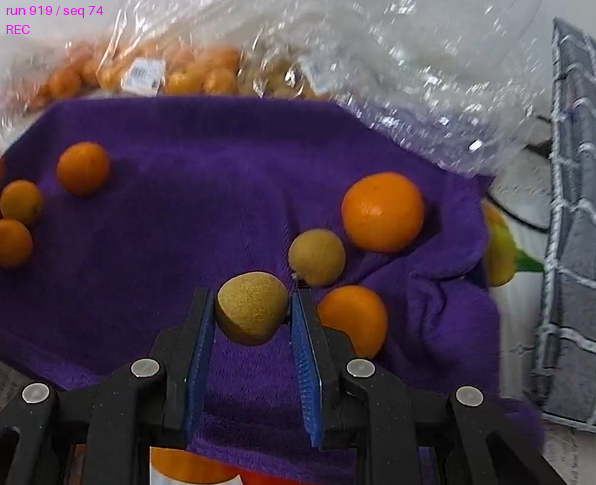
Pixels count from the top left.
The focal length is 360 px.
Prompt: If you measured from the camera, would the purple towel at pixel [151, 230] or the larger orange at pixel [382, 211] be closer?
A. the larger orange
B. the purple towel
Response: A

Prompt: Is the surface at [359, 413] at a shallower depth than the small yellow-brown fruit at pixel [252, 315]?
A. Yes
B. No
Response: A

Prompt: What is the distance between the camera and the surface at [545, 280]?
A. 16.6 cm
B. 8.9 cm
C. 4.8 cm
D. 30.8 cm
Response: A

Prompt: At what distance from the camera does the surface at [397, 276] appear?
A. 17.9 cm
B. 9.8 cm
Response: A

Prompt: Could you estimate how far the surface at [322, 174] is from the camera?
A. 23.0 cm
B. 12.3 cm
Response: A

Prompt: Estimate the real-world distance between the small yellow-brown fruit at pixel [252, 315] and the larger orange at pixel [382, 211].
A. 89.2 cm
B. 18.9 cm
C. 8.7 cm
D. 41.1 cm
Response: C

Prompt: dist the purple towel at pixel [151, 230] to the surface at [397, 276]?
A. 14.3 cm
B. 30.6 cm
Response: A

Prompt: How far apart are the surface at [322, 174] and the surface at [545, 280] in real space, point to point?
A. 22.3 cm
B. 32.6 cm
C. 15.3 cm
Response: C

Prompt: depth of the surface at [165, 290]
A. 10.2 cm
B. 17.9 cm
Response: B

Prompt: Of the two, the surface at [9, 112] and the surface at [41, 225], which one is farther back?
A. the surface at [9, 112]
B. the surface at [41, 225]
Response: A

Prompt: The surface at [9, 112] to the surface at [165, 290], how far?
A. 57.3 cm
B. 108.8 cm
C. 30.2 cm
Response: C

